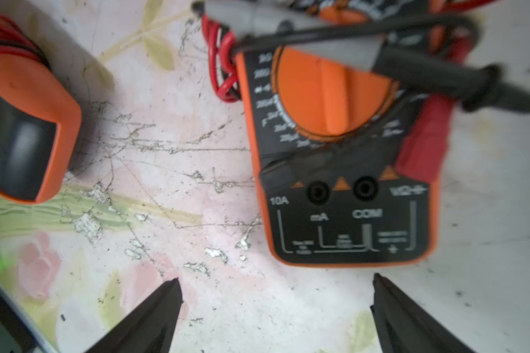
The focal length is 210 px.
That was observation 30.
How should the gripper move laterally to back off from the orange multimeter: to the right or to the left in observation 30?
Right
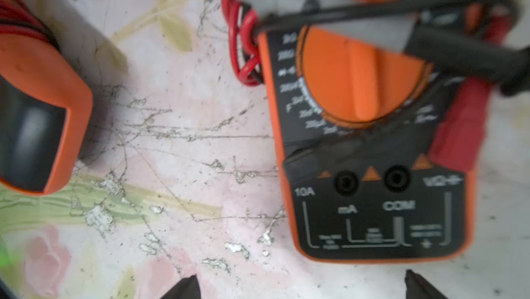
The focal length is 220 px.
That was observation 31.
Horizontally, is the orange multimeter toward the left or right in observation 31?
Left
